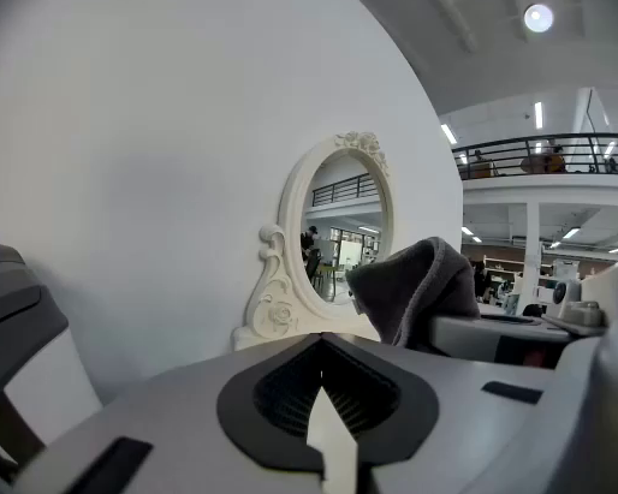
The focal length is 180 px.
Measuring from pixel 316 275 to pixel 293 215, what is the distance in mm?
217

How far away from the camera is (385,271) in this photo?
0.441 feet

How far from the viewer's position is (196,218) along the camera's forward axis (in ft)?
1.305

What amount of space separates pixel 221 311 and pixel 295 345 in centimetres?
43.1

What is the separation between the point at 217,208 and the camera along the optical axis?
421 mm

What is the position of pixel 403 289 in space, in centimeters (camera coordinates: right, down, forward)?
(7.4, 3.4, 13.1)

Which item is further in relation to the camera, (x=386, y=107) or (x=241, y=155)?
(x=386, y=107)

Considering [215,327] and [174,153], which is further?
[215,327]

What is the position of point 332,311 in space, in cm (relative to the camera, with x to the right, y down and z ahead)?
(7.6, 21.6, 57.8)

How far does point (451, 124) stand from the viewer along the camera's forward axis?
3302 mm

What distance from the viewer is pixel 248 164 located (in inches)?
17.67

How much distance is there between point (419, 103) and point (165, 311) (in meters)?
1.718

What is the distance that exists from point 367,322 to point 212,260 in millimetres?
621

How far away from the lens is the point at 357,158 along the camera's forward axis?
65.0 centimetres

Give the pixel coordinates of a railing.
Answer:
(563, 150)

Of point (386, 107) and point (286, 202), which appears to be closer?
point (286, 202)

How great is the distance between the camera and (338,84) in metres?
0.568

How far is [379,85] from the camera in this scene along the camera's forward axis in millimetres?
700
